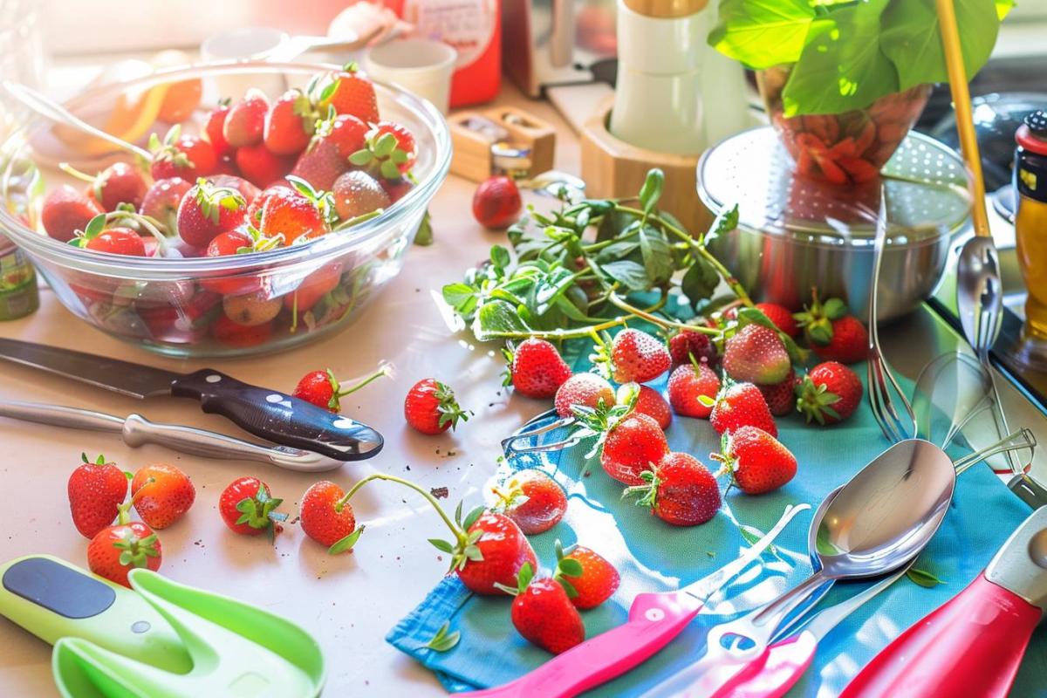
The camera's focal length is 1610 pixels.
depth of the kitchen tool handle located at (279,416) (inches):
32.0
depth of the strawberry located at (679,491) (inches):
30.3
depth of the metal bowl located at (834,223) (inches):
34.9
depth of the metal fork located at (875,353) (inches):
33.4
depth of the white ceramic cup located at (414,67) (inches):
44.6
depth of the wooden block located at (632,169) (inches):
39.0
